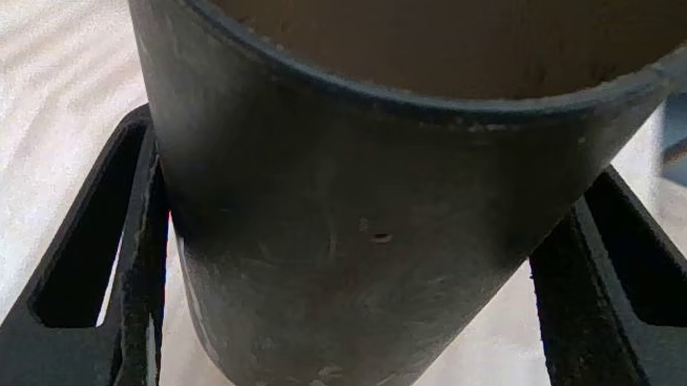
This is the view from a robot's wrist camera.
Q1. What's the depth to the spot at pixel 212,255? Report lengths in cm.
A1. 12.7 cm

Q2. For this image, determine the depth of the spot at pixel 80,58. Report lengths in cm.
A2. 23.3 cm

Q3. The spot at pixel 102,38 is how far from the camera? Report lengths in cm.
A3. 24.2 cm

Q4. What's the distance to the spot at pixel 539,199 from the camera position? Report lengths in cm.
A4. 9.6 cm

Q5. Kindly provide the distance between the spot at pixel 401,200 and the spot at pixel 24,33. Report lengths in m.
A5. 0.196 m

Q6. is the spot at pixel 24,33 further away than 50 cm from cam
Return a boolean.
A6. false

